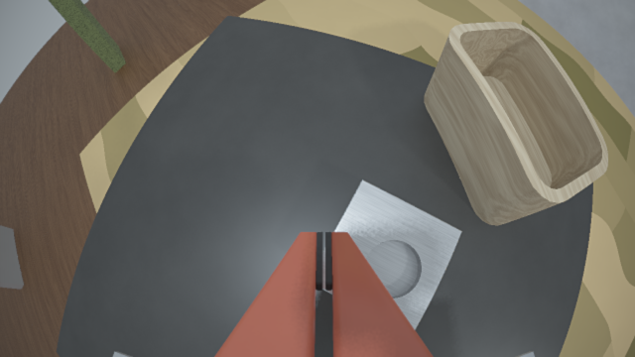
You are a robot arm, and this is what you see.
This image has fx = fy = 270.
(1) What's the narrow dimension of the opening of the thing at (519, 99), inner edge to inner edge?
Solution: 7 cm
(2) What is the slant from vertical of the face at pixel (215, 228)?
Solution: 90°
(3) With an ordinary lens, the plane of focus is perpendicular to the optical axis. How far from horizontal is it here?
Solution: 19°
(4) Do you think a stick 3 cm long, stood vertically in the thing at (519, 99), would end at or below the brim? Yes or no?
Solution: yes
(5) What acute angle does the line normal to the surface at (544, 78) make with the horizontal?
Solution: 0°
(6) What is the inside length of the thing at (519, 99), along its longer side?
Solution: 10 cm
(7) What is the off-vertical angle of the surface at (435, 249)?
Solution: 90°
